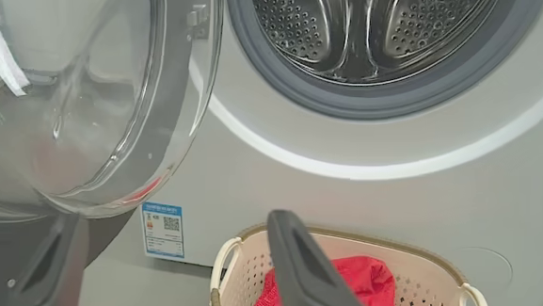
**I need to know which is nearer the camera, the spot at pixel 281,199 or the spot at pixel 504,61.**
The spot at pixel 504,61 is nearer the lens.

**What's the range from the camera to the spot at pixel 388,40? Use centimeters.**
89.6 cm.

**how far between the spot at pixel 504,61 and the spot at pixel 526,249
Use centimeters.**
I'd say 26.6 cm.

